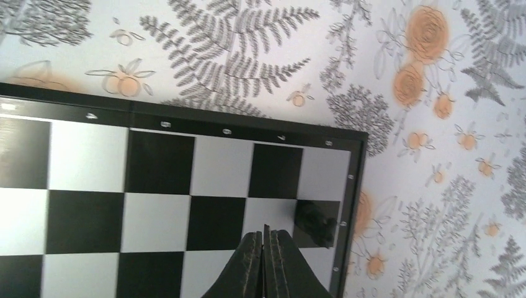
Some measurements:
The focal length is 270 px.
Prompt: Fingertips to the board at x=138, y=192, what's the distance in cm?
Response: 7.9

